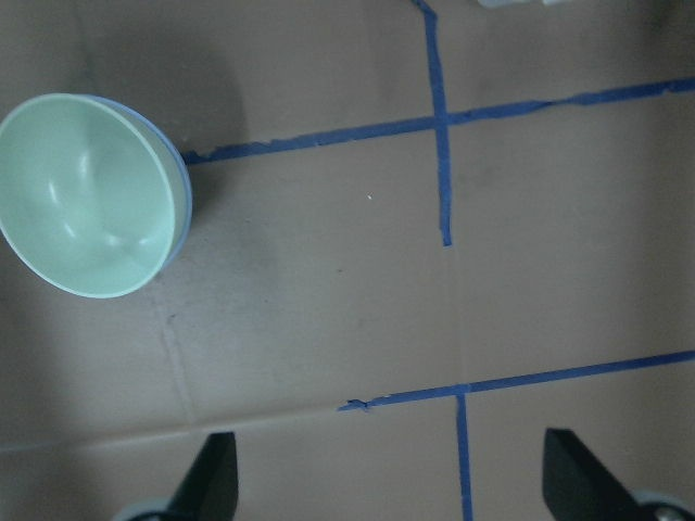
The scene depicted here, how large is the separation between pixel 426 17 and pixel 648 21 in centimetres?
16.7

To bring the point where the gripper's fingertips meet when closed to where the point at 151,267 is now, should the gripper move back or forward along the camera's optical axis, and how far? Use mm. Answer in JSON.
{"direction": "forward", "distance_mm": 208}

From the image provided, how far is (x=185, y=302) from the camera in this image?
42.3cm

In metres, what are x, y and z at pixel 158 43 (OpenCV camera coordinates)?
(-0.143, -0.155, 0.364)

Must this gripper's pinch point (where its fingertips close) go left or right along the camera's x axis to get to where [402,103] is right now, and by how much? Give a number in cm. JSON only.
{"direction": "right", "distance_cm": 2.6}

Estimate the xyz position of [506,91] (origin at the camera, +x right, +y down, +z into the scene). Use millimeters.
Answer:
(116, -126, 383)

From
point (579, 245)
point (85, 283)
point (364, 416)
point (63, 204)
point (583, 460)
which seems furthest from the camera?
point (364, 416)

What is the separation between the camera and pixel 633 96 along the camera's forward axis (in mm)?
387

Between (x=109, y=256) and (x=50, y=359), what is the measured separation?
12.8 centimetres

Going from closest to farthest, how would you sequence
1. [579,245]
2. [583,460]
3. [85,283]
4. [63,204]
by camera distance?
[583,460] → [85,283] → [63,204] → [579,245]

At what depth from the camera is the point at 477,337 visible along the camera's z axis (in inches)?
17.40

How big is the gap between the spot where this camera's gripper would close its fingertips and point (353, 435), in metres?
0.325

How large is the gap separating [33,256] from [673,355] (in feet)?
1.758

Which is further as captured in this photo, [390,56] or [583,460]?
[390,56]

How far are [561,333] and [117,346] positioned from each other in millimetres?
388

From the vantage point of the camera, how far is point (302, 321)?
1.417 feet

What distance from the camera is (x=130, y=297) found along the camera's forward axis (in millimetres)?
421

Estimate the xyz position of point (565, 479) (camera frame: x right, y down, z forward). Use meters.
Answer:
(0.055, 0.058, 0.131)

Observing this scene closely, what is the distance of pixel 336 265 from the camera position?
1.371 ft

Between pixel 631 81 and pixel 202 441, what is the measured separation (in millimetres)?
473

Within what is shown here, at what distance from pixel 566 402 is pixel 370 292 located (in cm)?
21.4

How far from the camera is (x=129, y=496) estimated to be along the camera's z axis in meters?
0.478

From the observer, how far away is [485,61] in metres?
0.376

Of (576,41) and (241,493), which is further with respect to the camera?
(241,493)

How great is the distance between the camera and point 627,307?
439mm

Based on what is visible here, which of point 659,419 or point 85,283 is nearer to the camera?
point 85,283

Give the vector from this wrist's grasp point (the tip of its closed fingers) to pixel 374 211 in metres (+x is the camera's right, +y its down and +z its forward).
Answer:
(0.005, -0.097, 0.246)
